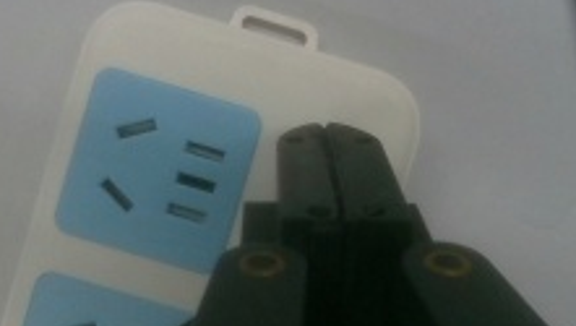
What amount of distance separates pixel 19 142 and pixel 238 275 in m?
0.094

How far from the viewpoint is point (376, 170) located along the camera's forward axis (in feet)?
0.279

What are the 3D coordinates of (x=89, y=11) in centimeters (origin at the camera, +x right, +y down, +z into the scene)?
(-4.9, -3.7, 13.7)

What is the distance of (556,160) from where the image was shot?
0.480 feet

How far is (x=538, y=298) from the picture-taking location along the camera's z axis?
149 mm

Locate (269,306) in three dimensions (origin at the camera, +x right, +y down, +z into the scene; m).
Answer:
(-0.002, 0.016, 0.064)

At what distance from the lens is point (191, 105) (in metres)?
0.112

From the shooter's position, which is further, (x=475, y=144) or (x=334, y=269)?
(x=475, y=144)

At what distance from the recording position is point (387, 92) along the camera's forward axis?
4.51 inches

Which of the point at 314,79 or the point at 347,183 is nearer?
the point at 347,183

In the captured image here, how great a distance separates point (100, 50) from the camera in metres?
0.111

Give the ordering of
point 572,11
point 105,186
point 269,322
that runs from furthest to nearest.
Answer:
point 572,11 → point 105,186 → point 269,322

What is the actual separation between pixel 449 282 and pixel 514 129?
0.292 ft

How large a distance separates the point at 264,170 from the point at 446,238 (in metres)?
0.059

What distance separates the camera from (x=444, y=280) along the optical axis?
6.9 cm

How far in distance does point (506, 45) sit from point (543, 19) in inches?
0.45

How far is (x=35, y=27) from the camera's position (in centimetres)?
13.7

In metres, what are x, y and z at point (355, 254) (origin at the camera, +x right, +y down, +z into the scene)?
(0.009, 0.012, 0.077)

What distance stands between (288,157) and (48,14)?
0.081 m

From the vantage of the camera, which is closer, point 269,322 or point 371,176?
point 269,322

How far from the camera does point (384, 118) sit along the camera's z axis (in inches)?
4.53

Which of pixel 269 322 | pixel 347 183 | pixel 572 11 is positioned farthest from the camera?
pixel 572 11

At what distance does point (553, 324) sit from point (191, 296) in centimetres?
9.6
